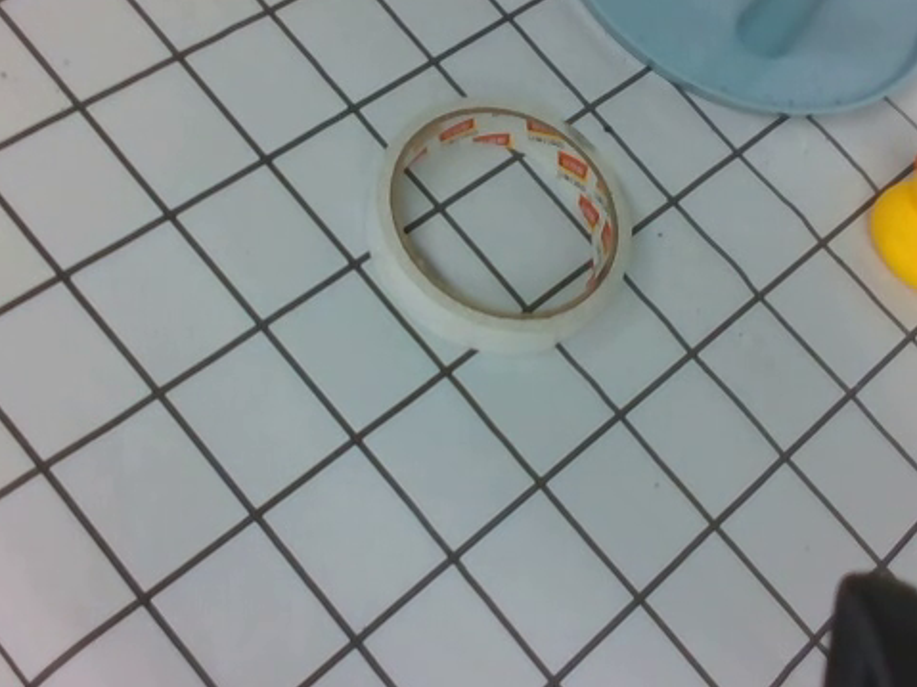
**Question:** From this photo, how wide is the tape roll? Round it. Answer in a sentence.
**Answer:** A grasp on the tape roll requires a jaw opening of about 9cm.

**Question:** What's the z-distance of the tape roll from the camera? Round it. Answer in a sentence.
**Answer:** Seen from the camera, the tape roll lies at a depth of 42cm.

